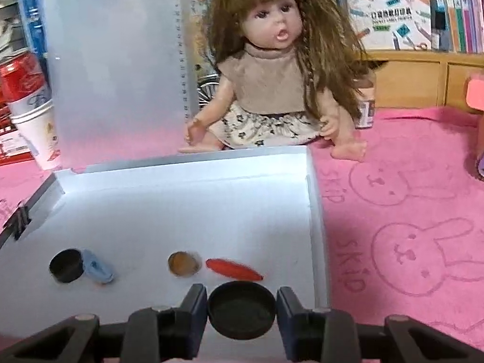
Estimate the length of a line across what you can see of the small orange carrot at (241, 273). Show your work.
Physical size: about 4.6 cm
Endpoints: (205, 261), (262, 280)
Apparent size = sqrt((262 - 205)^2 + (280 - 261)^2) = 60 px
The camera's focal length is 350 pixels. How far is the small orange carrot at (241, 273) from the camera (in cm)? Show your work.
Distance = focal length * physical size / apparent size = 350 * 4.6 / 60 = 26.8 cm
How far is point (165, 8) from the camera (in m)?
0.384
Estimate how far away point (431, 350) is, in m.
0.073
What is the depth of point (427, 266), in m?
0.241
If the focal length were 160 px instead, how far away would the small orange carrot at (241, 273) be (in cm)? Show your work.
Distance = focal length * physical size / apparent size = 160 * 4.6 / 60 = 12.3 cm
